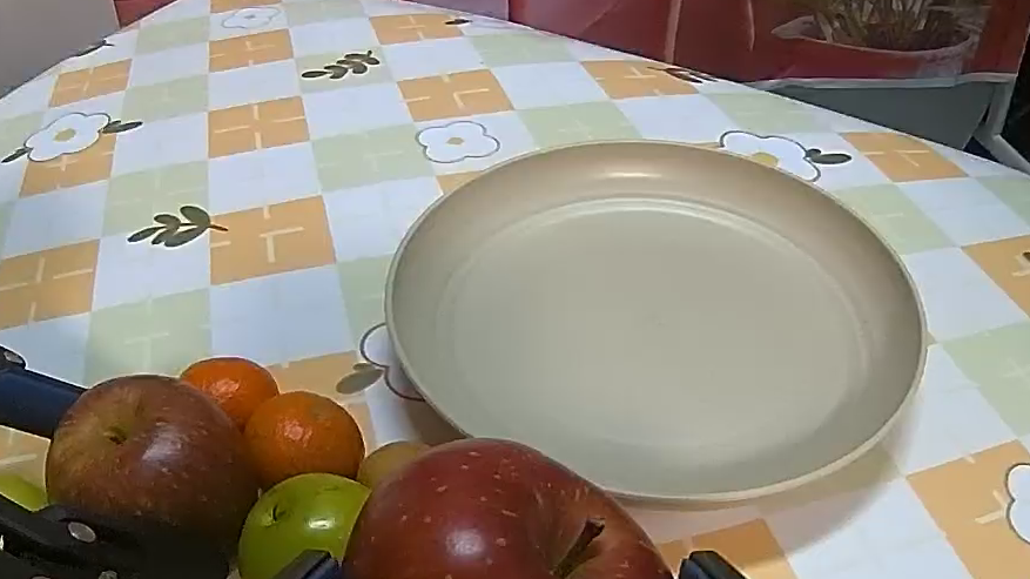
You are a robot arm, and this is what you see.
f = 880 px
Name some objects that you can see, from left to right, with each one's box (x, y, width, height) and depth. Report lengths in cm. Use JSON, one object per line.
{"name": "small orange fruit", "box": [181, 357, 99, 72], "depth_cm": 27.8}
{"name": "small orange fruit", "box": [244, 391, 121, 96], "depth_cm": 25.3}
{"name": "beige round plate", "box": [386, 141, 541, 360], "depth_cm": 32.7}

